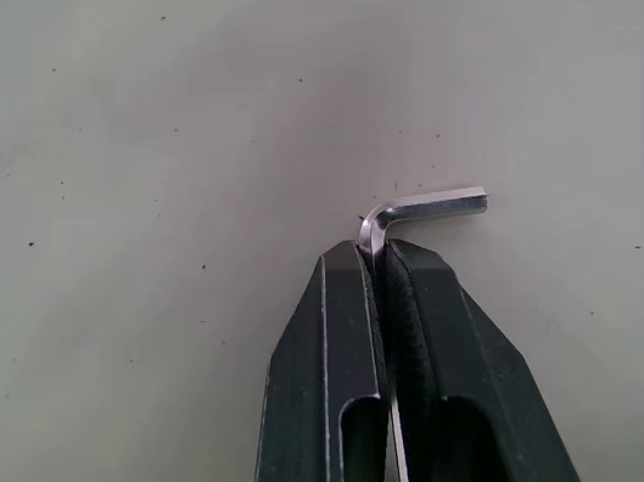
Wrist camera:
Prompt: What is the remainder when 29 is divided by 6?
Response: The remainder is 5.

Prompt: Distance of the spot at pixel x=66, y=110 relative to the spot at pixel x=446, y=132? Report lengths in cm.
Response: 9.0

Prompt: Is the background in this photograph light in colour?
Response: Yes, it is.

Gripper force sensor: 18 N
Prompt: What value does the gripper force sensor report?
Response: 18 N

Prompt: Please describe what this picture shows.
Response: The picture shows a silver, L-shaped hex key held between the black jaws of a gripper, above a pale surface scattered with small specks.

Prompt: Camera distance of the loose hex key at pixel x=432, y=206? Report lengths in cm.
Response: 10.5

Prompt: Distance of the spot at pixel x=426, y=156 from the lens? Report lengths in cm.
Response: 10.8

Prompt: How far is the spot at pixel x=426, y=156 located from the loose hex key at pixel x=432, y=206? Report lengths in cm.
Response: 1.2

